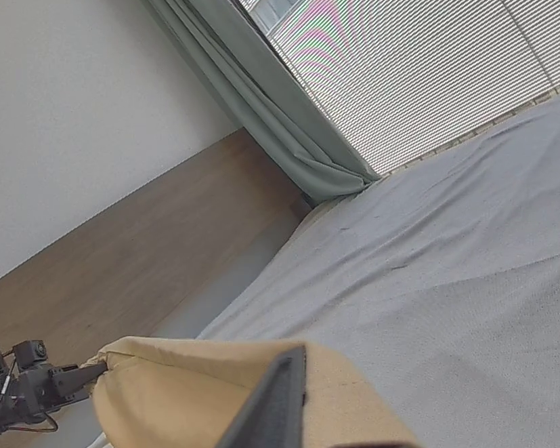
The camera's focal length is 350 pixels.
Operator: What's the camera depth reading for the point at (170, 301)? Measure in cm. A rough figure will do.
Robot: 111
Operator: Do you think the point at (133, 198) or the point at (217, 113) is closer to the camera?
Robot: point at (133, 198)
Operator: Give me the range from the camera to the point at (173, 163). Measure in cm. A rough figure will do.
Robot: 129
